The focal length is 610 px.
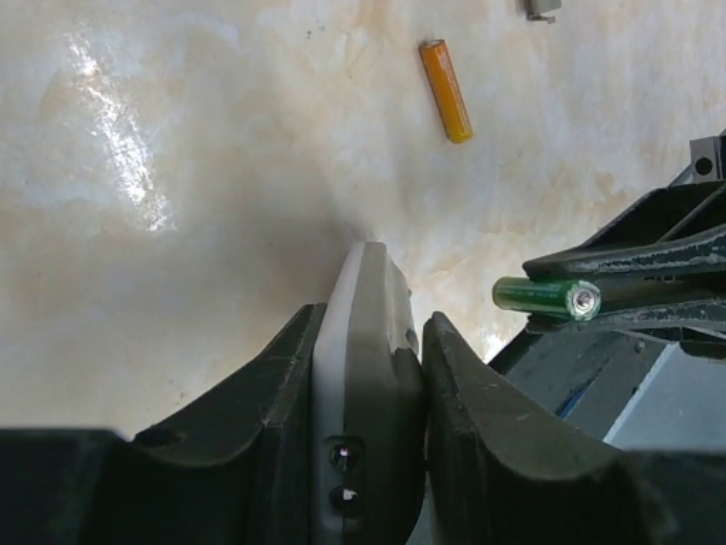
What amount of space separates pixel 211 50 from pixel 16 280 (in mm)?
83

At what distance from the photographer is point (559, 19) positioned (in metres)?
0.31

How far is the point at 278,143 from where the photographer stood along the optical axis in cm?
20.0

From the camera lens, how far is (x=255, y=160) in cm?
19.5

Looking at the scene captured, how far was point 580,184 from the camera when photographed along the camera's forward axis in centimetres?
35.6

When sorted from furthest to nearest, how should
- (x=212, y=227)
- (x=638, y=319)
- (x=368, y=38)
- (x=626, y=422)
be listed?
(x=626, y=422), (x=368, y=38), (x=212, y=227), (x=638, y=319)

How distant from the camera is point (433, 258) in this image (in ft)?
0.88

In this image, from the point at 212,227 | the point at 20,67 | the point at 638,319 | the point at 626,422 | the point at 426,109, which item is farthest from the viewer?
the point at 626,422

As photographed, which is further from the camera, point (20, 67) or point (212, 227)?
point (212, 227)

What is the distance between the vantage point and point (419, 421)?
110 mm

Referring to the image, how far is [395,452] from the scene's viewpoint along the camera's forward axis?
0.11m

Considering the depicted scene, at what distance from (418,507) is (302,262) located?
117 mm

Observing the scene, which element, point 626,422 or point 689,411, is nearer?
point 626,422

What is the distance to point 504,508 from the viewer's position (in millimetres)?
52

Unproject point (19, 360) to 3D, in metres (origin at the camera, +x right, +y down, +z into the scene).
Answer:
(-0.087, 0.022, 0.155)

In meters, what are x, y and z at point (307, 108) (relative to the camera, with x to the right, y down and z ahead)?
(-0.019, -0.056, 0.206)

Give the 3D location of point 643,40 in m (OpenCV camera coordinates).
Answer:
(0.183, -0.152, 0.389)

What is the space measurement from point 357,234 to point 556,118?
0.514ft

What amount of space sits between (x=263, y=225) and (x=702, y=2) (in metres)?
0.43

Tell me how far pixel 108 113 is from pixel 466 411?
0.414 ft

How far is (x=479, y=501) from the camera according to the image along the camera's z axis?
64 millimetres

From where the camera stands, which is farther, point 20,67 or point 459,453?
point 20,67

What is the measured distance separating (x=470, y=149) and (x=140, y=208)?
0.514 feet
